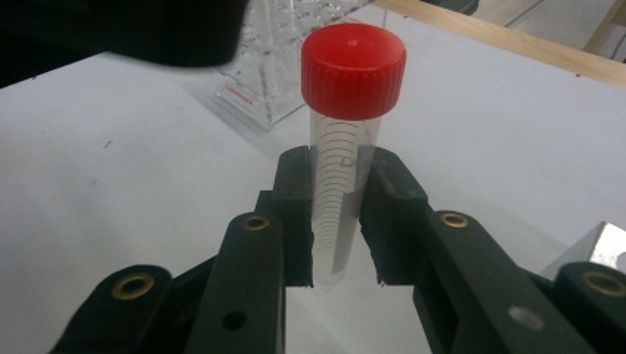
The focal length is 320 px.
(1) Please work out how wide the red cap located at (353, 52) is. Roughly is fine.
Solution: I'd say 2 cm.
